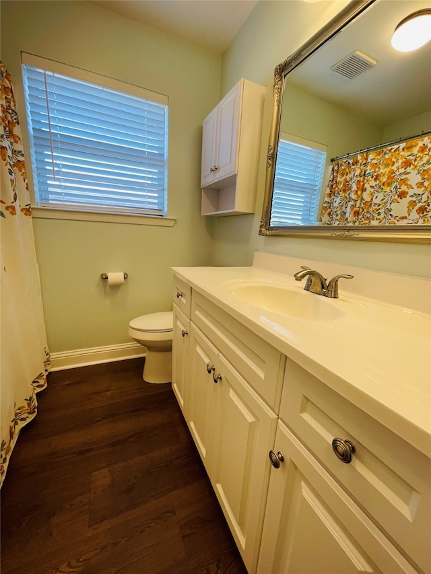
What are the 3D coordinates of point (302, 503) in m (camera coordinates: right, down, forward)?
(0.18, 0.45, 0.48)

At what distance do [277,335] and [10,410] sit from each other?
133 cm

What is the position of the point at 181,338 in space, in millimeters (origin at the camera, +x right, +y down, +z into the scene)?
(-184, 276, 1248)

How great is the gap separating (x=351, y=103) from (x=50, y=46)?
1.79 metres

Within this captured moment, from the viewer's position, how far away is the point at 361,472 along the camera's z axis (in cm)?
37

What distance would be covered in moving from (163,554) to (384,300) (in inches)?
46.1

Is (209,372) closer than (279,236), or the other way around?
(209,372)

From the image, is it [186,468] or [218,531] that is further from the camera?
[186,468]

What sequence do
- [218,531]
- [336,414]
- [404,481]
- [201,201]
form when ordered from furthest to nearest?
[201,201]
[218,531]
[336,414]
[404,481]

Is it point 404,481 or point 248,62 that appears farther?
point 248,62

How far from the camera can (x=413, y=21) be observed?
714 mm

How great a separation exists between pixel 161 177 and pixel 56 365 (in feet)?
5.53

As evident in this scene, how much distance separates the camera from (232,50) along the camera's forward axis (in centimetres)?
166

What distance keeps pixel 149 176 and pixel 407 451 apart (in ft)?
6.67

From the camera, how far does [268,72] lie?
4.38ft

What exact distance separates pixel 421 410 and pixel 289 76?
1.51m

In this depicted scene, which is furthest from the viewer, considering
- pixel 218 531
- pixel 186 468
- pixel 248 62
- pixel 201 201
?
pixel 201 201

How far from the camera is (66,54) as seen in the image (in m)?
1.45

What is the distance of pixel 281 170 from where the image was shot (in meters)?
1.27

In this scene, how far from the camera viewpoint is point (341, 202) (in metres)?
0.96

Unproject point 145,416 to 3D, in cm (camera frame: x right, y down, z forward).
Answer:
(-42, 78, 139)

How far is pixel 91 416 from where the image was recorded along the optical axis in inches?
54.5

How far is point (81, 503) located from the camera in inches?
37.0
